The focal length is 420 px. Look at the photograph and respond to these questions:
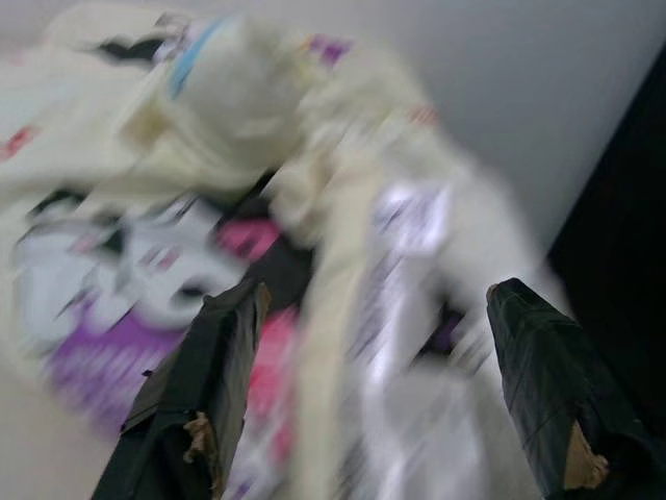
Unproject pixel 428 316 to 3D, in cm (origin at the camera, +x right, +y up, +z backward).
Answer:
(3.7, -2.7, -16.6)

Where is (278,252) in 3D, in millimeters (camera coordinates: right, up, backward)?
(-33, -4, -252)

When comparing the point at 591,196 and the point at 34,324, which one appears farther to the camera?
the point at 591,196

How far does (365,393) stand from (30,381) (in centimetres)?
21.2

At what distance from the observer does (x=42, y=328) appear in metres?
0.228

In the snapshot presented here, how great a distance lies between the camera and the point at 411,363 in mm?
155

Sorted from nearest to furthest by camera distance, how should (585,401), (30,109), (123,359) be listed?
1. (585,401)
2. (123,359)
3. (30,109)

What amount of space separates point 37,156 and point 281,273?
18.6 centimetres

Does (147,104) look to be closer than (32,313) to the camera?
No

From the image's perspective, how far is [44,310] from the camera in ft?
0.758

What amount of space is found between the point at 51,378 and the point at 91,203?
10.9 cm

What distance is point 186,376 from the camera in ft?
0.230

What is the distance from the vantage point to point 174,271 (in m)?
0.239

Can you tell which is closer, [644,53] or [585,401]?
[585,401]

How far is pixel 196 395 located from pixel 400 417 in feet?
0.318

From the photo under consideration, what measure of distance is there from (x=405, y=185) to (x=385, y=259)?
0.158 feet

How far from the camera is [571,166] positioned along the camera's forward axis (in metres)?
0.906

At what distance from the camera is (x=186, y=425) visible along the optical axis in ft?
0.209

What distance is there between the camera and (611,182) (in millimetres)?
840

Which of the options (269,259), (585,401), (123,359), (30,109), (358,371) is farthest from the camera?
(30,109)

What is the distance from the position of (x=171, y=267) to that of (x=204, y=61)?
137 millimetres

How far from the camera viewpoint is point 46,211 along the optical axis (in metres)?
0.264

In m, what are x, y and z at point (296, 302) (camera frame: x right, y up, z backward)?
(-0.020, -0.030, -0.229)
